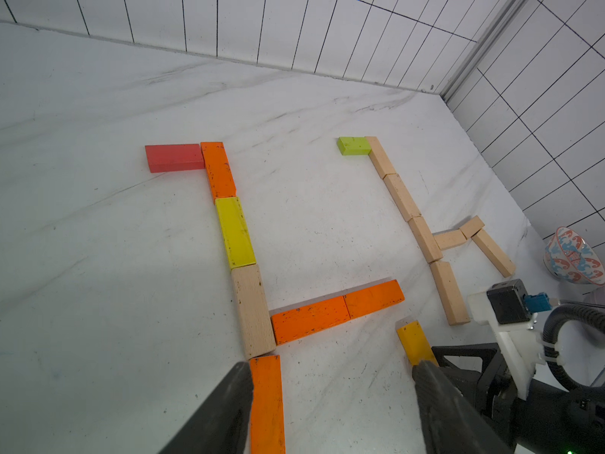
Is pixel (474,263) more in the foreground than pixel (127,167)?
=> no
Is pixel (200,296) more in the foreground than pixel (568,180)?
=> yes
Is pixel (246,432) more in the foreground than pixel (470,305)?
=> yes
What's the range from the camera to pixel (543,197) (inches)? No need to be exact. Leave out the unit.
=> 23
